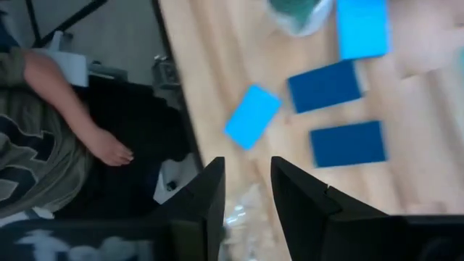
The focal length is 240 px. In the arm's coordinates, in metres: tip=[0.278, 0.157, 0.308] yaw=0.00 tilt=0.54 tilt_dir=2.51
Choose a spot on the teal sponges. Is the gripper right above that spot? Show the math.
Teal sponges: pixel (348, 143)
Where the gripper would land: (320, 132)
Gap right in the picture ≈ 0.041 m
Gap up in the picture ≈ -0.016 m
Picture right, in the arm's axes = (cos(yaw), sin(yaw)) = (cos(0.00), sin(0.00)) = (1.000, 0.000)
Picture up, in the arm's axes = (-sin(yaw), cos(yaw)) = (0.000, 1.000)
Move = gap right * picture right + gap up * picture up = 0.041 * (1.000, 0.000) + (-0.016) * (0.000, 1.000) = (0.041, -0.016) m
Target = tip + move = (0.278, 0.157) + (0.041, -0.016) = (0.319, 0.141) m
Distance to move = sqrt(0.041^2 + (-0.016)^2) = 0.044 m
Lined up (within 0.02 m)? 0.044 >= 0.02, so no
